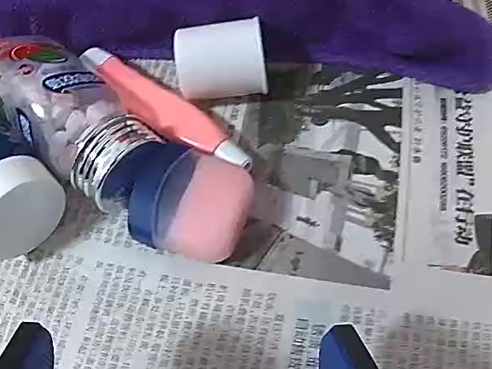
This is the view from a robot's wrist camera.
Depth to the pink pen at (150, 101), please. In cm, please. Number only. 18.6
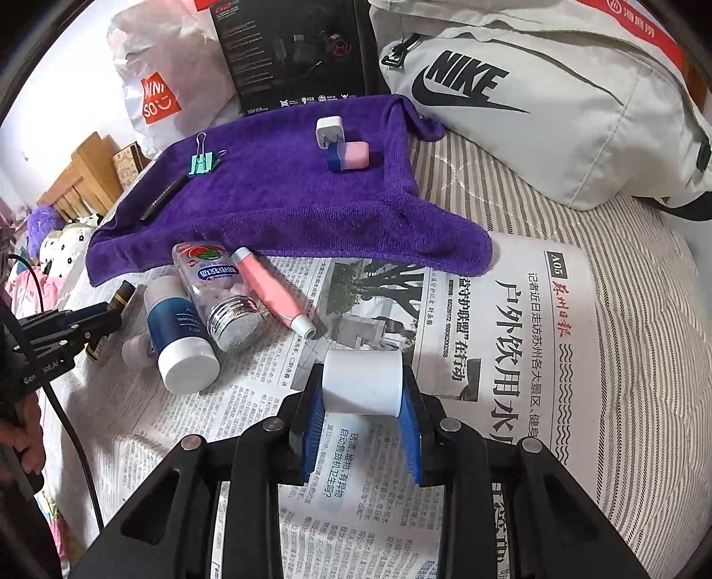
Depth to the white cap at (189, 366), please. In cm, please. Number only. 12.0
